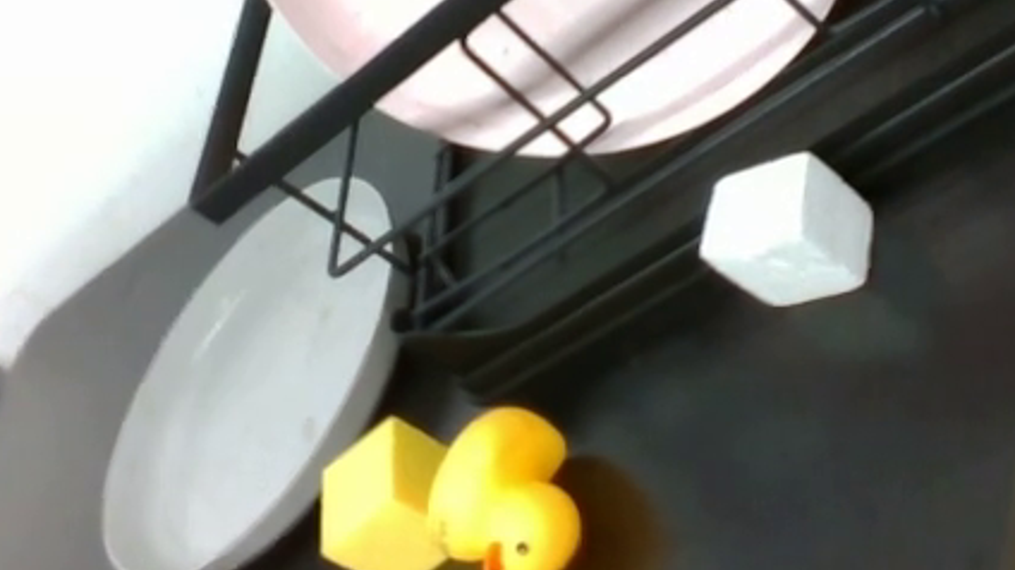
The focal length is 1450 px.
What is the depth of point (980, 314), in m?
0.381
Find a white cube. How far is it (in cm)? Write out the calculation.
Pixel: (786, 228)
Opposite edges: (700, 253), (872, 210)
Span in the image = √((872 − 700)² + (253 − 210)²) = 177 px
Physical span ≈ 5.2 cm
Distance = focal length × physical span / span in the image = 1450 × 5.2 / 177 = 42.6 cm
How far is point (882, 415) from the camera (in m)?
0.386
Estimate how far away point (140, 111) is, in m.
0.824
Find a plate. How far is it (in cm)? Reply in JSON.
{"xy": [269, 372], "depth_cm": 63.0}
